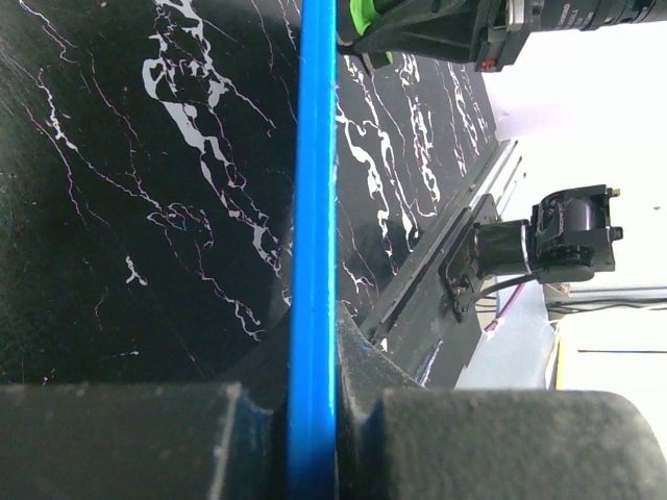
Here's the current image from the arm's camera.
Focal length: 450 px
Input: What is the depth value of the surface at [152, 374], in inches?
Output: Its depth is about 8.1 inches.
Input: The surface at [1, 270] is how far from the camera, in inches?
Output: Roughly 6.4 inches from the viewpoint.
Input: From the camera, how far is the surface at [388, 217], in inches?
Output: About 15.5 inches from the camera.
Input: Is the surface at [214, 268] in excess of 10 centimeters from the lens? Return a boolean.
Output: true
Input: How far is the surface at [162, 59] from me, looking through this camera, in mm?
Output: About 227 millimeters.
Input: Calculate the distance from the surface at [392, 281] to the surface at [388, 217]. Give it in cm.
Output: They're about 5.6 centimeters apart.
